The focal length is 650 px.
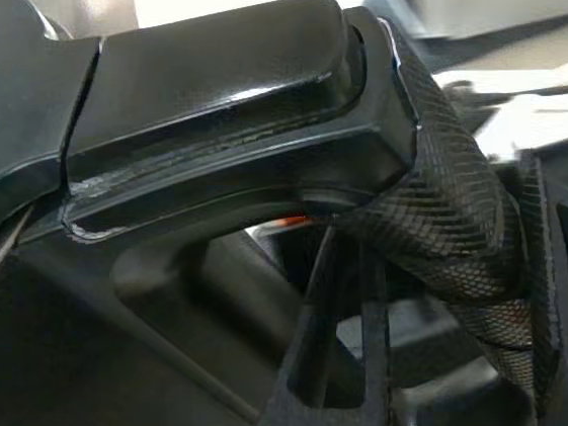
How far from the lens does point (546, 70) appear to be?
517 mm

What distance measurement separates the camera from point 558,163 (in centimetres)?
44.3

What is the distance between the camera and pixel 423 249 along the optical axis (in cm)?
9.5

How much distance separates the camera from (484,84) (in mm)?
519

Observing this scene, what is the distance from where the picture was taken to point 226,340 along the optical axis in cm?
11.2

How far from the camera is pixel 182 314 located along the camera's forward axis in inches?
4.15

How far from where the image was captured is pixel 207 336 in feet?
0.36

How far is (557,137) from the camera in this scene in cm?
46.4

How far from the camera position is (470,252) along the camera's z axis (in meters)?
0.10
